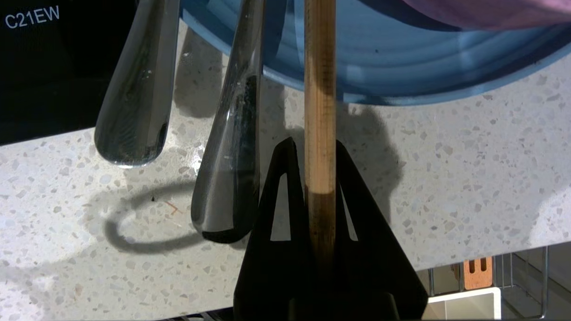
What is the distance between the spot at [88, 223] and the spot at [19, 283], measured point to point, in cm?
5.1 cm
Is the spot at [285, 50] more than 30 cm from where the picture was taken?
No
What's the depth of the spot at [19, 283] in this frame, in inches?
5.8 in
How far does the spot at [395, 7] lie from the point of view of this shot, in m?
0.120 m
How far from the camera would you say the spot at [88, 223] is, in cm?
14.1 cm
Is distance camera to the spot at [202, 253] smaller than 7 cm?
No
